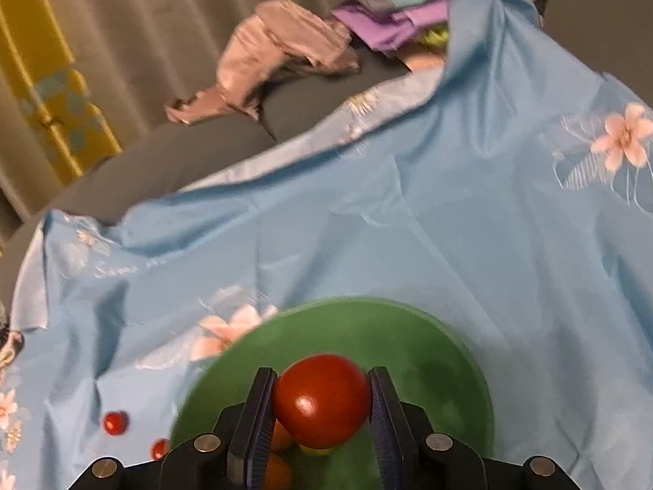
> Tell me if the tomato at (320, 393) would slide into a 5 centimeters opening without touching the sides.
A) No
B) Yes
B) Yes
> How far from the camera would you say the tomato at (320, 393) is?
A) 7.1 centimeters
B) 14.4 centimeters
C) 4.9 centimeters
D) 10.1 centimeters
D) 10.1 centimeters
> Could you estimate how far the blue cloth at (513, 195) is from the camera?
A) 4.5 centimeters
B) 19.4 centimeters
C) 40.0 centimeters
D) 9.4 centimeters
C) 40.0 centimeters
